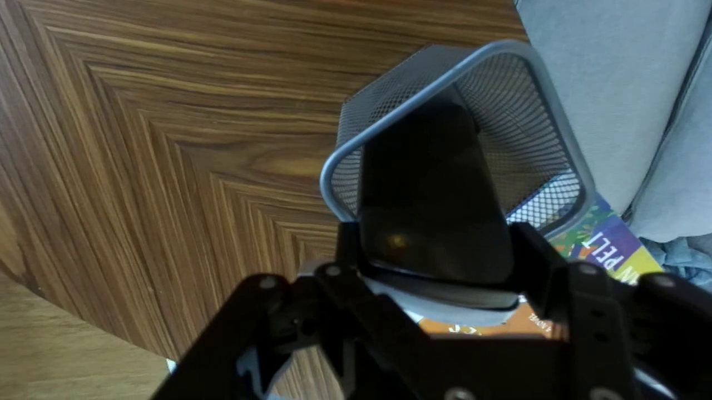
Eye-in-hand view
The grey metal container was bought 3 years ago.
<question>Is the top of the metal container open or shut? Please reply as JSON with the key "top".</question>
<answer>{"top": "open"}</answer>
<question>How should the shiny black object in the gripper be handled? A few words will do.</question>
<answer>Hold firmly, lower it gently</answer>
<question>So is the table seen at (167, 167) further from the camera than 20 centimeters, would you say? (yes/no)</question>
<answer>Yes</answer>
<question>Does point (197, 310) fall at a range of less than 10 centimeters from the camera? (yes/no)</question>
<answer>No</answer>
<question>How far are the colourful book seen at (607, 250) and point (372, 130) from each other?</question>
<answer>About 23.2 centimeters</answer>
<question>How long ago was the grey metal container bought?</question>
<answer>It was bought 3 years ago.</answer>
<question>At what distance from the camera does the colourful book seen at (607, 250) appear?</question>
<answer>About 29.5 centimeters</answer>
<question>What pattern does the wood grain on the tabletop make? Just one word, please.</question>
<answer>Chevron</answer>
